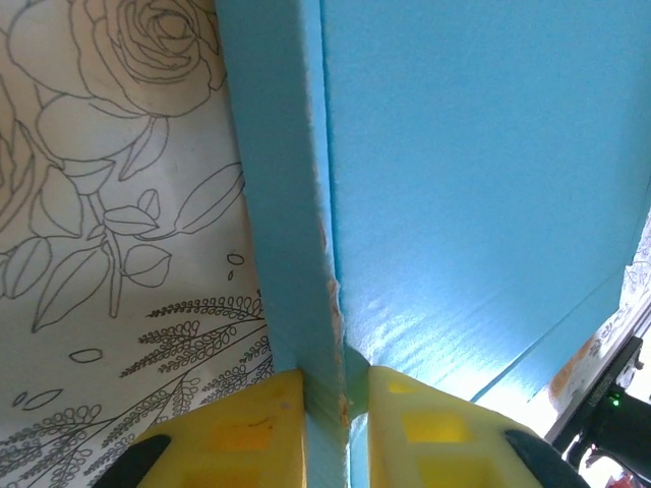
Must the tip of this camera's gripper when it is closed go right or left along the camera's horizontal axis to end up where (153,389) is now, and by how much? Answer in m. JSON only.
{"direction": "left", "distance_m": 0.041}

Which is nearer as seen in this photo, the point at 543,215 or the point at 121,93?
the point at 121,93

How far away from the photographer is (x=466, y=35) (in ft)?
0.26

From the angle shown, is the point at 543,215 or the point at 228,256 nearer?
the point at 228,256

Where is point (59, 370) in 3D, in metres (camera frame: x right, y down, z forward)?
(-0.051, 0.024, 0.074)

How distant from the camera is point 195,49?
73mm

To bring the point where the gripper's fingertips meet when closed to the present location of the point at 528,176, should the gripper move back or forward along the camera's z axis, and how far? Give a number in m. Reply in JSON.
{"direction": "forward", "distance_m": 0.021}

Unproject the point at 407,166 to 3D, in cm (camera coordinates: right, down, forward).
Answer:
(1.6, -1.6, 7.9)

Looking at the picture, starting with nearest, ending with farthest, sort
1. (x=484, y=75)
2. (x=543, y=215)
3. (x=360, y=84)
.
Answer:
(x=360, y=84) < (x=484, y=75) < (x=543, y=215)

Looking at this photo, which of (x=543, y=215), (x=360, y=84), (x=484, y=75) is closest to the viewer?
(x=360, y=84)

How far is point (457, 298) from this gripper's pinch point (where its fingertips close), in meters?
0.04

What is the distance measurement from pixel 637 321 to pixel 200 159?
50.8cm

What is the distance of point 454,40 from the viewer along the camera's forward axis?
0.08m

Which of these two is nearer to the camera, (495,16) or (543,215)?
(495,16)

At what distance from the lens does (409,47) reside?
7.0 cm

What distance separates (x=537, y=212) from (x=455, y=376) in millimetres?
58

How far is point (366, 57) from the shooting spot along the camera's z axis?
65 mm

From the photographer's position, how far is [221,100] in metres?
0.08

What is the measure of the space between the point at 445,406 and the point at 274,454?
0.106ft

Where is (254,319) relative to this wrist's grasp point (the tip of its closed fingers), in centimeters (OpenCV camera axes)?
(-2.0, -1.5, 0.6)

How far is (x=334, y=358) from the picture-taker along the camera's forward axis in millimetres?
81

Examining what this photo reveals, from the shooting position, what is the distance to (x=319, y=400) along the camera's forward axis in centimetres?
9.1

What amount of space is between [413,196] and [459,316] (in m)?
0.04

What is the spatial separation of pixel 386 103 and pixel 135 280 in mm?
59

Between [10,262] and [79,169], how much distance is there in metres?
0.02

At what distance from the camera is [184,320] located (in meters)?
0.09

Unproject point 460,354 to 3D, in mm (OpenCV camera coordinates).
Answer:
(39, 33, 118)
